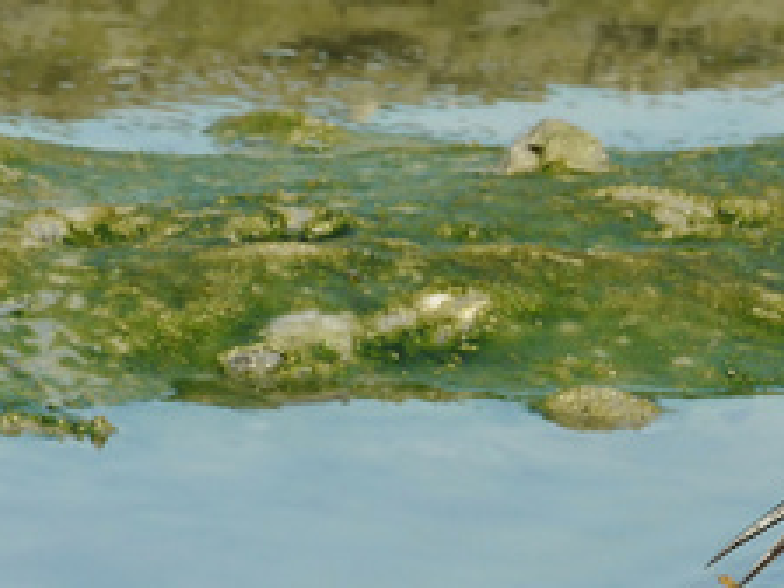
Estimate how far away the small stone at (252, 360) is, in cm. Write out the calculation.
Endpoints: (220, 365), (284, 355)
True size ≈ 36.5 cm
Size in the image = sqrt((284 - 220)^2 + (365 - 355)^2) = 65 px
Focal length ≈ 2530 px
Distance from the camera = focal length * true size / size in the image = 2530 * 36.5 / 65 = 1420.7 cm
